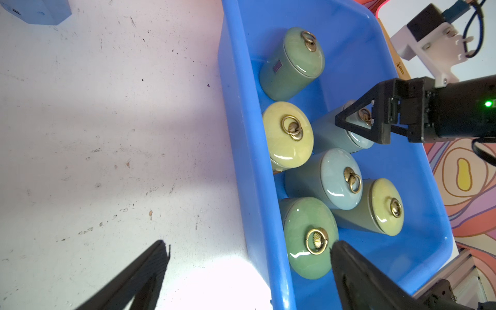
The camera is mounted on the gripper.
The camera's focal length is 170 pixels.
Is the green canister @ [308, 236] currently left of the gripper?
nope

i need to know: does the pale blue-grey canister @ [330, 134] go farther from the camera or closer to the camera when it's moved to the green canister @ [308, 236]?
closer

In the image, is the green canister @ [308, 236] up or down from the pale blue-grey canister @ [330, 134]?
down

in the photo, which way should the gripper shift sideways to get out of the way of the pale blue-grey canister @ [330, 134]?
left

